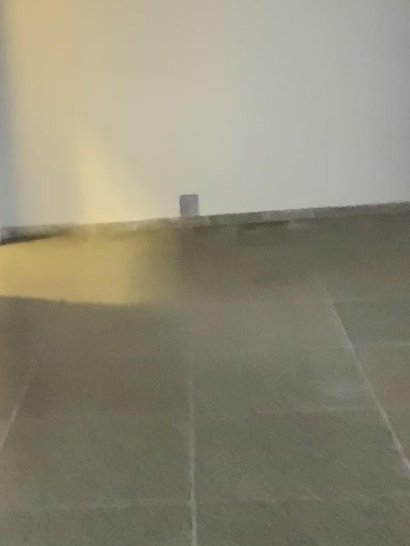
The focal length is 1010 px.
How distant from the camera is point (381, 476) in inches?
126

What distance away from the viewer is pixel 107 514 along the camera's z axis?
120 inches

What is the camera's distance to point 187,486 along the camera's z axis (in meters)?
3.20

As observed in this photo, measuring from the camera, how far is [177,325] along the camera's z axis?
15.7ft

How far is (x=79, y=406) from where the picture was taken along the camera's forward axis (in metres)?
3.88

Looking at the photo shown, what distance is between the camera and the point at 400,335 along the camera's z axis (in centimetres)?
448
